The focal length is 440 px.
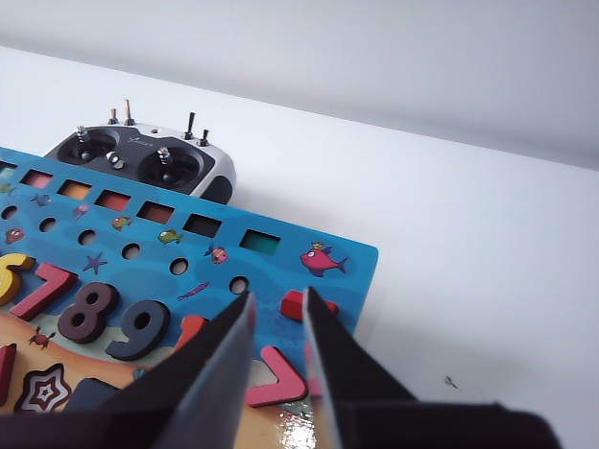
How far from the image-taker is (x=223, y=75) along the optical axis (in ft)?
1.944

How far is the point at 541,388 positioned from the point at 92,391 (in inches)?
10.76

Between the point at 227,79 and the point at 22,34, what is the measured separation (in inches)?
14.90

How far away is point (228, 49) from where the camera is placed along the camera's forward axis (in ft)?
1.843

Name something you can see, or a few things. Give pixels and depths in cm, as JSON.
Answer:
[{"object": "grey radio controller", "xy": [144, 166], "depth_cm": 37.1}]

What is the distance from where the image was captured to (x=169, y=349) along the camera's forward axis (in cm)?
25.8

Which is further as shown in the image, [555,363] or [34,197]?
[34,197]

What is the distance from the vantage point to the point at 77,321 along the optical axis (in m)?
0.276

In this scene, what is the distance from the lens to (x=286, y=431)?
0.233 metres

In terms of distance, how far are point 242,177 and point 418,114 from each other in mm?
221

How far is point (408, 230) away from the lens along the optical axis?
390mm

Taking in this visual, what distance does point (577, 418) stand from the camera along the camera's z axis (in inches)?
10.41

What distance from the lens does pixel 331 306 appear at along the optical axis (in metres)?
0.260

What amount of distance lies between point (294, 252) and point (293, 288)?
25 millimetres

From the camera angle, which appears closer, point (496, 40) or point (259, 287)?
point (259, 287)

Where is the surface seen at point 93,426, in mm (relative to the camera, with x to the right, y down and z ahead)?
(-23, 22, 48)

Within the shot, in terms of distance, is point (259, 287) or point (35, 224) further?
point (35, 224)

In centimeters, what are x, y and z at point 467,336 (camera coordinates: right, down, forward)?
(11.9, 7.9, 30.9)
